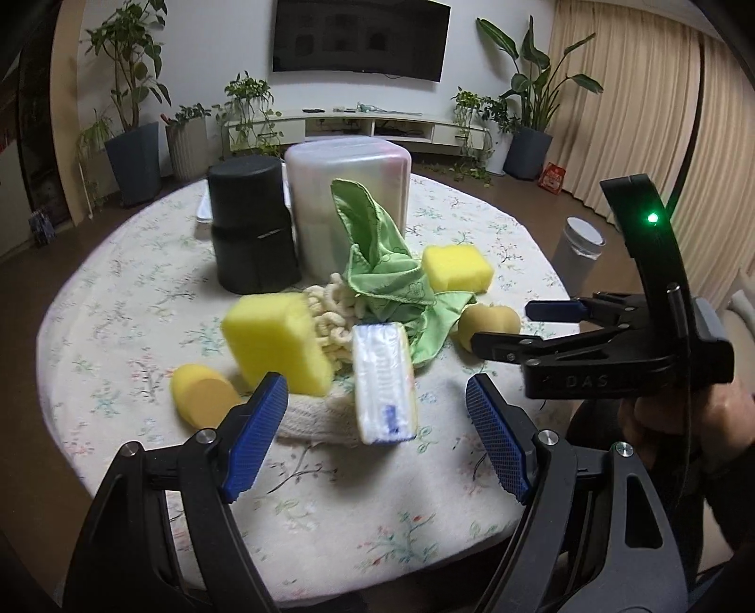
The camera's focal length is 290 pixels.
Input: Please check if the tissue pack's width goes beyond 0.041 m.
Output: no
